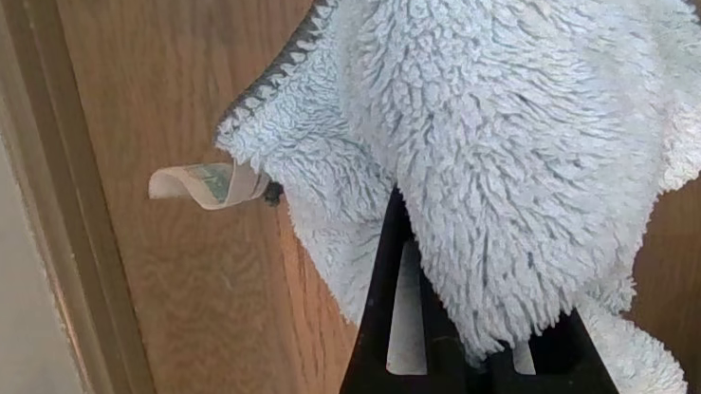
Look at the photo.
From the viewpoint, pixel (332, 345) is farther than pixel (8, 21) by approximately 0.11 metres.
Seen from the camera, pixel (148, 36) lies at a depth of 0.45 metres.
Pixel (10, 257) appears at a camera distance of 0.44 metres.
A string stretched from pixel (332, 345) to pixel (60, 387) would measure 0.21 metres.
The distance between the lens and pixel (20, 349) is 0.44 metres.
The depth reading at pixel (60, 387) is 0.49 metres.
